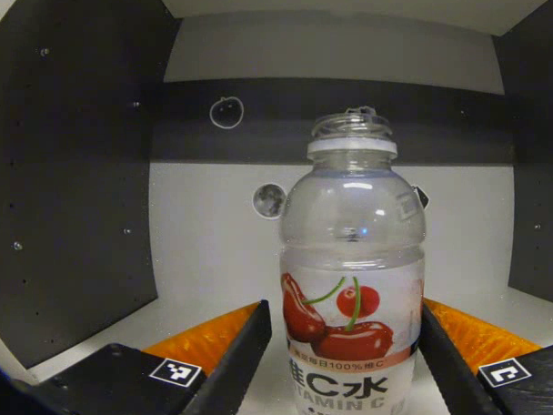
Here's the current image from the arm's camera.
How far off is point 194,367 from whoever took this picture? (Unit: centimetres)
8.6
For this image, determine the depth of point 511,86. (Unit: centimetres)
25.8
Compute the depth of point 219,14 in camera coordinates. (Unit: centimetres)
29.7
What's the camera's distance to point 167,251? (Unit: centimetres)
33.0
